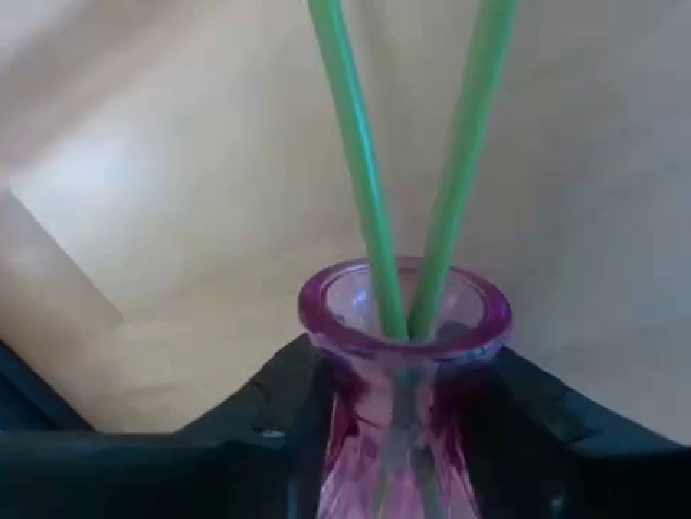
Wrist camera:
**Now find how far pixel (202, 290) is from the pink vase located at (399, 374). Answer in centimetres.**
roughly 7.4 cm

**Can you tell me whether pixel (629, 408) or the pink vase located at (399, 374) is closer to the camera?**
The nearer one is the pink vase located at (399, 374).

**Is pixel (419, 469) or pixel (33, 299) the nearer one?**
Going with pixel (419, 469).

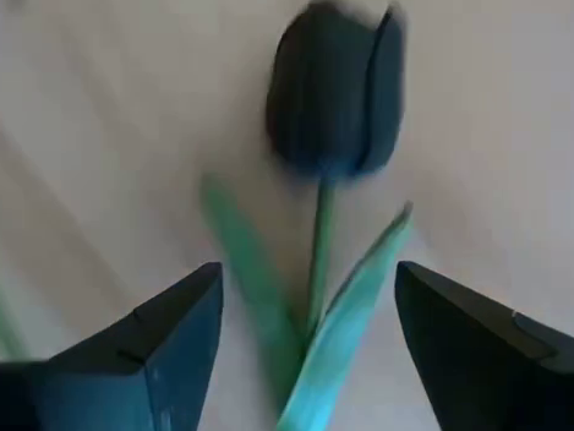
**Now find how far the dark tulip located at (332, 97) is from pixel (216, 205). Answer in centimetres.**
roughly 4.8 cm

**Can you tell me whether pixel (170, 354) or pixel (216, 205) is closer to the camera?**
The nearer one is pixel (170, 354).

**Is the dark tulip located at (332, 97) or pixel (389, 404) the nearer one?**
Going with the dark tulip located at (332, 97).

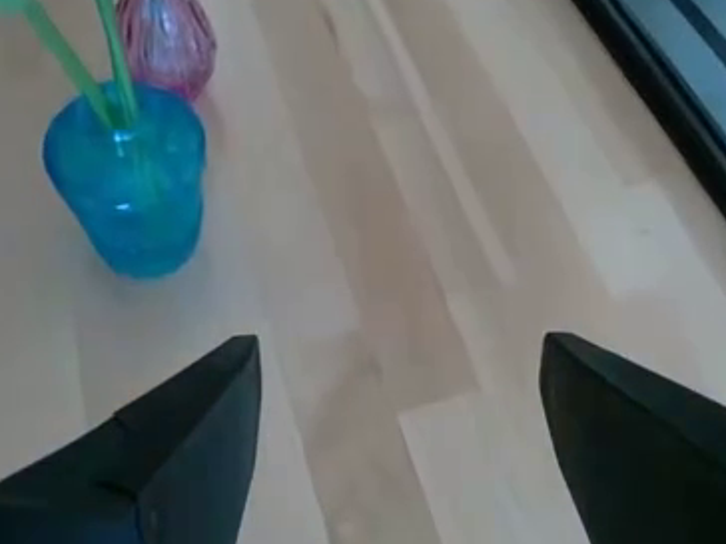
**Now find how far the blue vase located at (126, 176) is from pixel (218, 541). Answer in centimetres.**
roughly 21.5 cm

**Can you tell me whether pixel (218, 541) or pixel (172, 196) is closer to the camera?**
The nearer one is pixel (218, 541).

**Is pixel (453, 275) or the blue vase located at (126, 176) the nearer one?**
Going with the blue vase located at (126, 176).

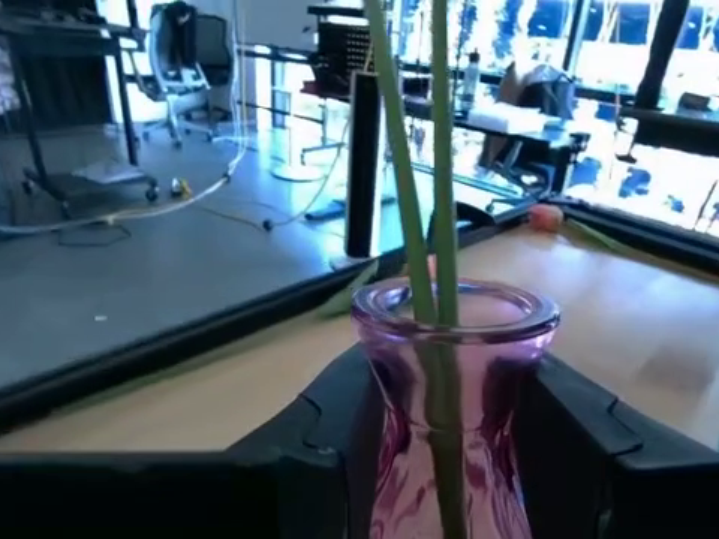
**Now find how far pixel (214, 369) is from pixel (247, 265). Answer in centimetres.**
roughly 213.2 cm

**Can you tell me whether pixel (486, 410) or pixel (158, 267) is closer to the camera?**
The nearer one is pixel (486, 410).

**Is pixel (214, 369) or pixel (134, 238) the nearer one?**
Going with pixel (214, 369).

